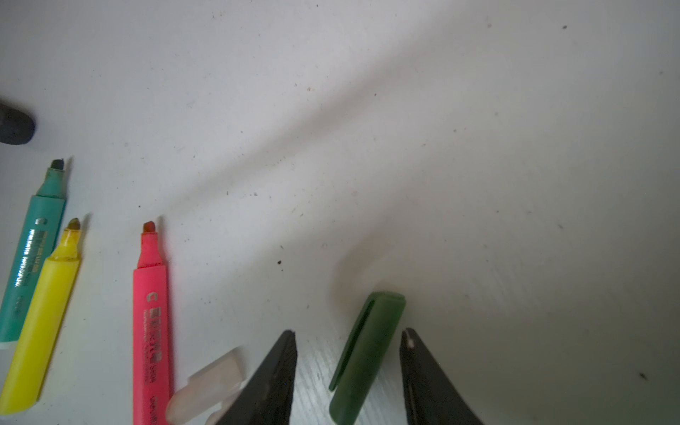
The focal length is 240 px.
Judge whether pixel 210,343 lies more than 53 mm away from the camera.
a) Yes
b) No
a

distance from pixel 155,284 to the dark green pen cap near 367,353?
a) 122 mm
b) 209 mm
a

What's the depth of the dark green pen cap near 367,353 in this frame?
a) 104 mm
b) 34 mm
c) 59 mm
a

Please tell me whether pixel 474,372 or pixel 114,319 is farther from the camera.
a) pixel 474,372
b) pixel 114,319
b

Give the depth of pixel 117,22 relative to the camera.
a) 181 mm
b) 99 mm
a

